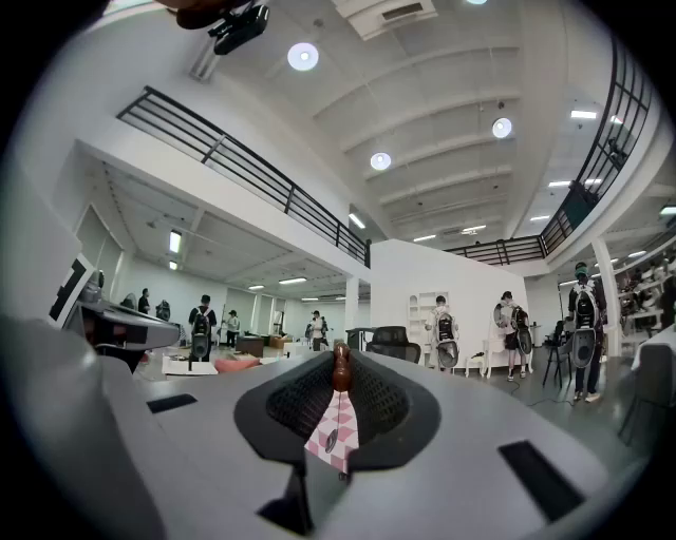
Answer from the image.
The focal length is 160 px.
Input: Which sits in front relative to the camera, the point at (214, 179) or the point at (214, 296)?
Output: The point at (214, 179)
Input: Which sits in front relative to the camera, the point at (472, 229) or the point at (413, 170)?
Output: The point at (413, 170)
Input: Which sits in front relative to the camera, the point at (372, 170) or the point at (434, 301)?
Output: The point at (434, 301)
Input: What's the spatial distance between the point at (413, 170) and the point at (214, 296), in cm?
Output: ~958 cm
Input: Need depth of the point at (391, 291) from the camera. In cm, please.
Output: ~444 cm
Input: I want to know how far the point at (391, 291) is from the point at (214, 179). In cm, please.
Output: ~454 cm
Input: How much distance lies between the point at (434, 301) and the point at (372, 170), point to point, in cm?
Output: ~511 cm
